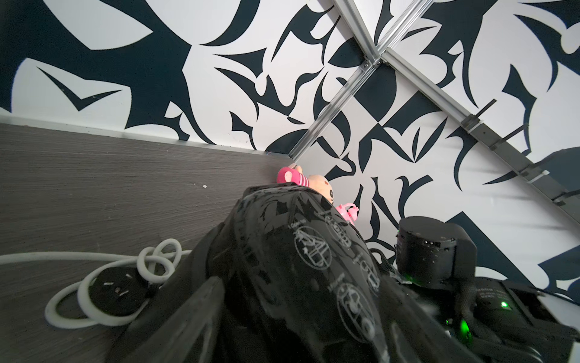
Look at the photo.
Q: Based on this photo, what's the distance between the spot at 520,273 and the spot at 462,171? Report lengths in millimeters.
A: 255
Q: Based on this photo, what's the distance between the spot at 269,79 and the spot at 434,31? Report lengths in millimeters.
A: 500
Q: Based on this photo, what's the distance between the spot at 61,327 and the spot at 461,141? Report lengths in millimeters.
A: 783
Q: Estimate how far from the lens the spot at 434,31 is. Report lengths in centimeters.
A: 58.5
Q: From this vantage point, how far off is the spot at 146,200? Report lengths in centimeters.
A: 31.1
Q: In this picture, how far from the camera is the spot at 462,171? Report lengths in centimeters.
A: 54.8
